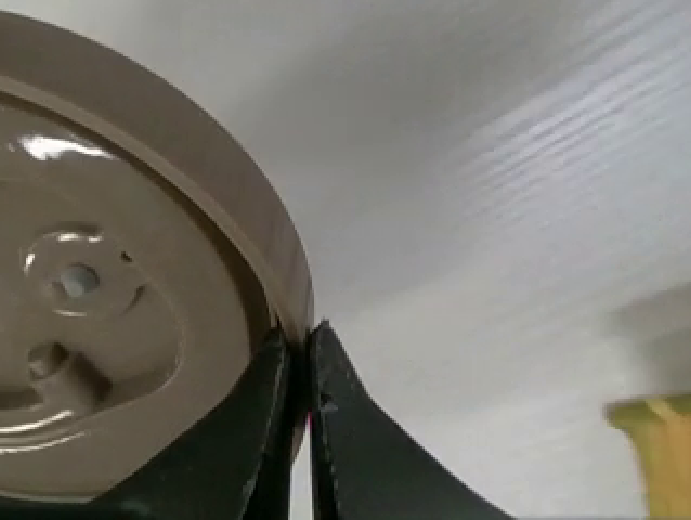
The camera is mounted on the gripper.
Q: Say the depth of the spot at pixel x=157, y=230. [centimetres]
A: Depth: 13.5 centimetres.
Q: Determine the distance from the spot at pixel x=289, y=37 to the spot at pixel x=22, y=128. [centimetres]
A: Estimated: 11.4 centimetres.
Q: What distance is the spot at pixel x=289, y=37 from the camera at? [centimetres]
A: 22.8 centimetres, roughly.
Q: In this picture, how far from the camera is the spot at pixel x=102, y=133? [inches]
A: Its depth is about 4.7 inches.
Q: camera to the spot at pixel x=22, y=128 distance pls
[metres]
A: Looks like 0.126 metres.
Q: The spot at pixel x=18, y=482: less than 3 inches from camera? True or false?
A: false
